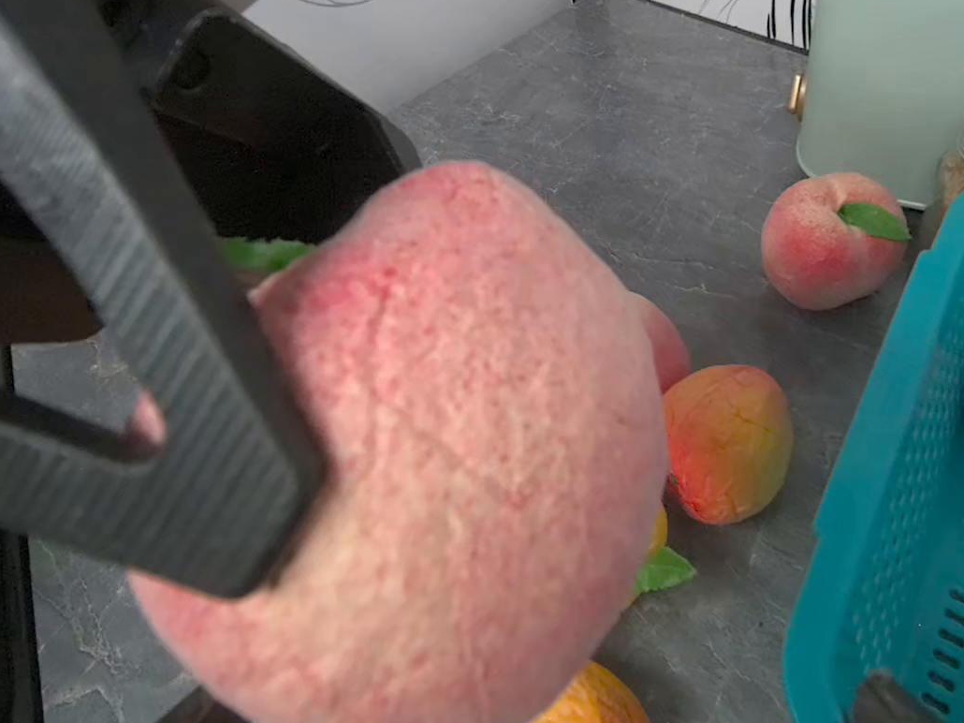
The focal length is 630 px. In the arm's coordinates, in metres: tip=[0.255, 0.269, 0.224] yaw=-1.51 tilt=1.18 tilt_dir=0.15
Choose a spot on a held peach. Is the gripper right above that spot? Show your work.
Held peach: at (446, 462)
Where the gripper would land: (551, 641)
Offset right in the image ≈ -0.002 m
Offset up in the image ≈ 0.005 m
Image right, in the arm's axes = (cos(yaw), sin(yaw)) = (cos(-1.51), sin(-1.51)) = (0.061, -0.998)
Image up, in the arm's axes = (-sin(yaw), cos(yaw)) = (0.998, 0.061)
Move = offset right × image right + offset up × image up = -0.002 × (0.061, -0.998) + 0.005 × (0.998, 0.061) = (0.005, 0.002) m
Goal = tip + move = (0.255, 0.269) + (0.005, 0.002) = (0.260, 0.271) m
Distance to move = √(0.005² + 0.002²) = 0.005 m
Lined up (within 0.02 m)? 0.005 < 0.02, so yes
